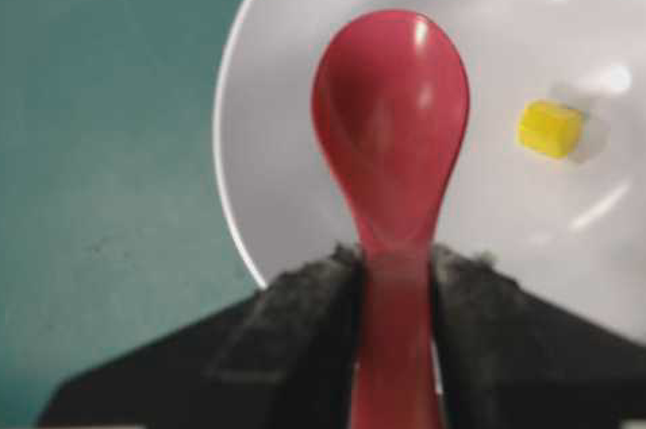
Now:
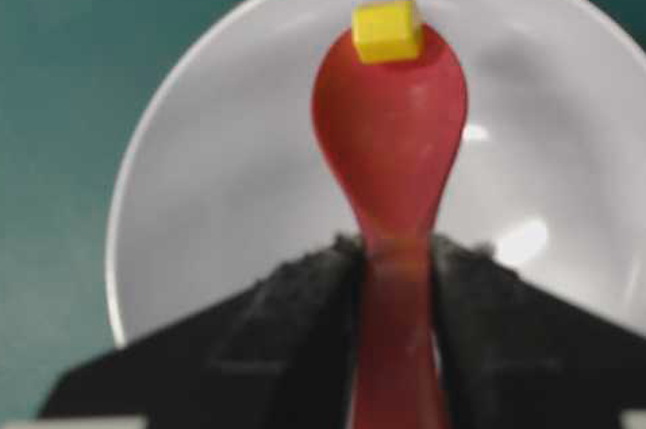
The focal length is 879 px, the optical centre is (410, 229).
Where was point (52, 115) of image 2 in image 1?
out of view
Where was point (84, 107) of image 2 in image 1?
out of view
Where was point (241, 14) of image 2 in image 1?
out of view
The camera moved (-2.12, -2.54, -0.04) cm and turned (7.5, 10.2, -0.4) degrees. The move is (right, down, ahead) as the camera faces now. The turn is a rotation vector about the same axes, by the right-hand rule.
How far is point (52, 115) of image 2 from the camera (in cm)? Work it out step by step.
In image 1: out of view, so can't triangulate
Depth by eye ≈ 31.4 cm
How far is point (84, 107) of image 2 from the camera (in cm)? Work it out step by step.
In image 1: out of view, so can't triangulate
Depth by eye ≈ 31.3 cm
